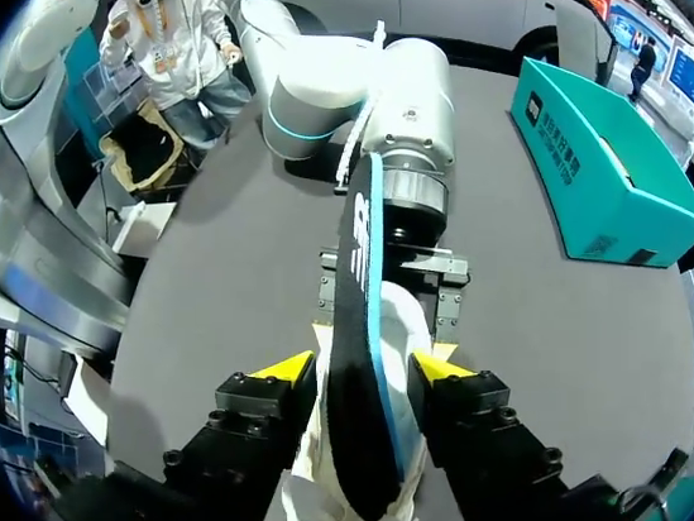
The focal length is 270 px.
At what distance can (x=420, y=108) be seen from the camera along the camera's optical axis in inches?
8.60

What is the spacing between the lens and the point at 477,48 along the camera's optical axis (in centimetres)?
157.0

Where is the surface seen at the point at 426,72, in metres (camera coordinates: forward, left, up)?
(0.231, -0.084, 0.205)

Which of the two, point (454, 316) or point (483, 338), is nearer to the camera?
point (454, 316)

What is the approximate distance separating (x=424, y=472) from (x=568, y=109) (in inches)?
18.29

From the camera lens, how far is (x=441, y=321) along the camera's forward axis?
0.211 m

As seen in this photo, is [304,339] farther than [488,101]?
No

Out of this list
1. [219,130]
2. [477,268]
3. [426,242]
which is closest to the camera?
[426,242]

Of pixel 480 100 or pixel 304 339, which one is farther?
pixel 480 100

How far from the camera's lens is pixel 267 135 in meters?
0.327

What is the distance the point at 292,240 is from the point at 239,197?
0.442 feet

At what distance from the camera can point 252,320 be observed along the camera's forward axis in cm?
28.4

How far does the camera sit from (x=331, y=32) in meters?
1.713

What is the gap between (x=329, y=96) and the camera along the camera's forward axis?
0.777 feet

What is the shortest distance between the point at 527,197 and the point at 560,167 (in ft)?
0.235

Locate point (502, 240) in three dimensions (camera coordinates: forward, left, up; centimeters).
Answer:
(29.0, -19.1, 2.4)

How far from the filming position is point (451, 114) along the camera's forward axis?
239mm

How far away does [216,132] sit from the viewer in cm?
111.7

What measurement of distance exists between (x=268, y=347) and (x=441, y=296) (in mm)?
182

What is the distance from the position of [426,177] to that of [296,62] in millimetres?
195

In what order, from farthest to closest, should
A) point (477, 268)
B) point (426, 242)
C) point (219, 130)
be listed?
point (219, 130)
point (477, 268)
point (426, 242)

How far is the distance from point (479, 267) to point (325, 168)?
26.0 cm

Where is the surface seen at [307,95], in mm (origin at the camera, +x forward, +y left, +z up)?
(232, 42, 166)
